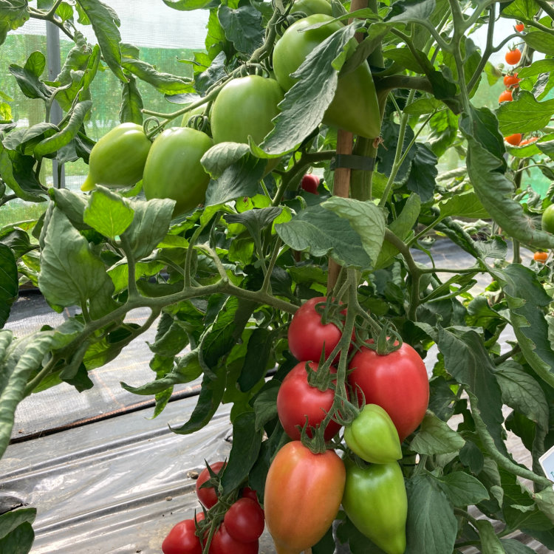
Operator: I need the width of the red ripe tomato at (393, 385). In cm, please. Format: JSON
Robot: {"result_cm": 5.6}
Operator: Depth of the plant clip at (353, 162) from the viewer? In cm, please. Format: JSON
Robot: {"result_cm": 75.1}
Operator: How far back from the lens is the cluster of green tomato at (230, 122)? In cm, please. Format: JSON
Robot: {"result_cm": 64.7}
